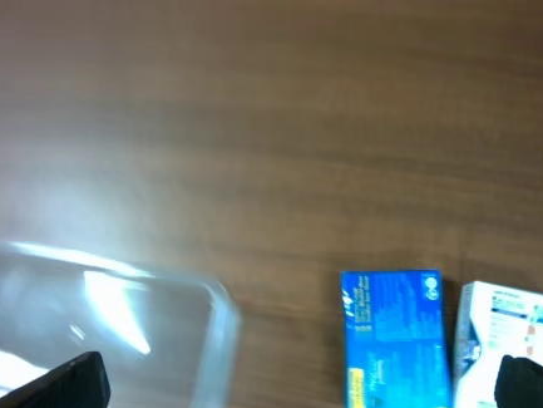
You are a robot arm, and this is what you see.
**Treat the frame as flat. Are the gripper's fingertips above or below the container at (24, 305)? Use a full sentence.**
The gripper's fingertips appear below the container at (24, 305) in the frame.

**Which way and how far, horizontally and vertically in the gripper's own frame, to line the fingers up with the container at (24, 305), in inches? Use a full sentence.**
The in-plane displacement from the gripper axis to the container at (24, 305) amounts to 10.8in left and 6.2in down.

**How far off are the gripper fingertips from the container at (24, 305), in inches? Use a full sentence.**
The straight-line distance between the gripper tips and the container at (24, 305) is 15.6in.

